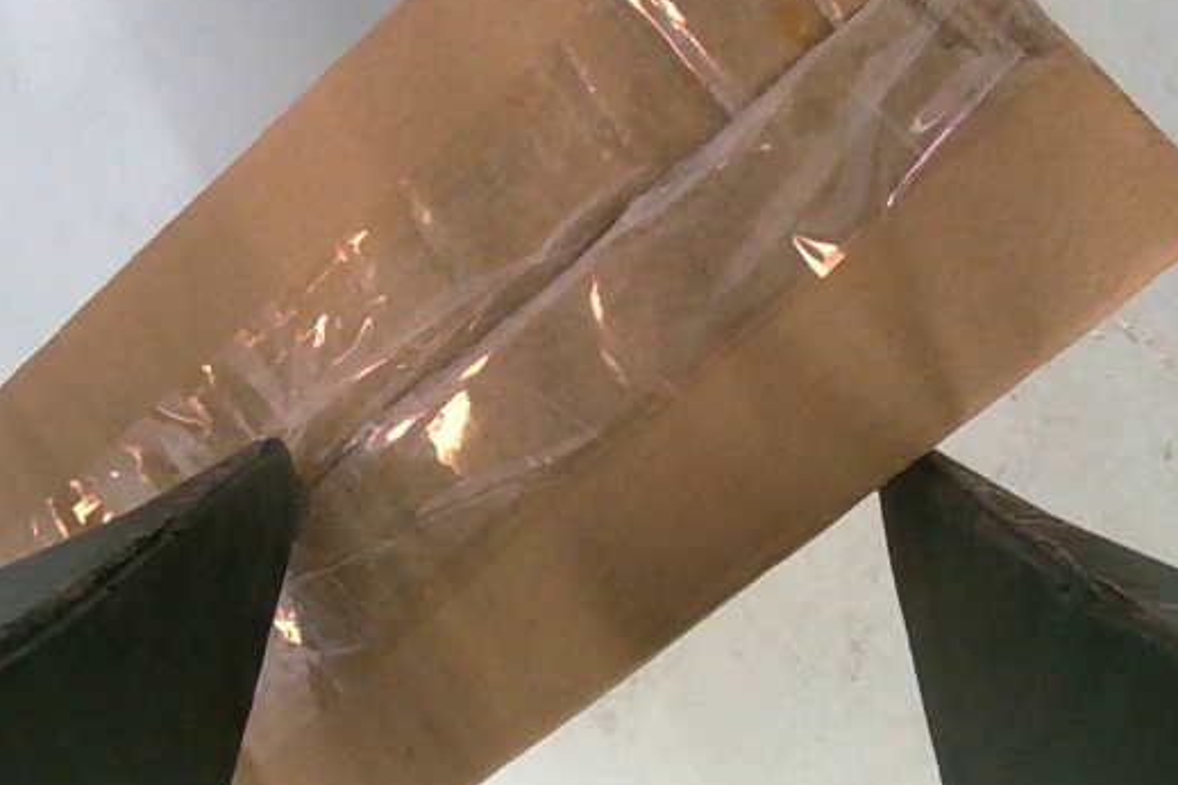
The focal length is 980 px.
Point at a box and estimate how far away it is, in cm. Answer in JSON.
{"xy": [713, 189], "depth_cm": 12.6}
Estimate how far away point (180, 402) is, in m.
0.151
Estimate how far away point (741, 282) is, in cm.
12.5
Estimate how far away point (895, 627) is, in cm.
23.7
